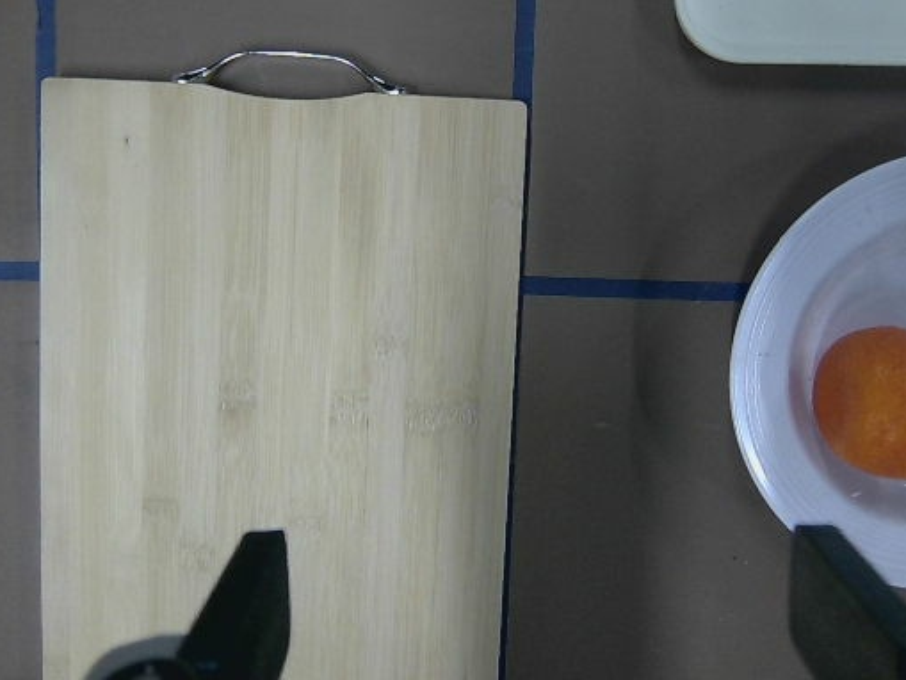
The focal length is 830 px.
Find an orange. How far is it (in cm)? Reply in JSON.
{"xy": [899, 394], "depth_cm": 37.1}
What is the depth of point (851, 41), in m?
0.420
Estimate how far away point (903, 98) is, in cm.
42.5
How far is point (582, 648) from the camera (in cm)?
44.9
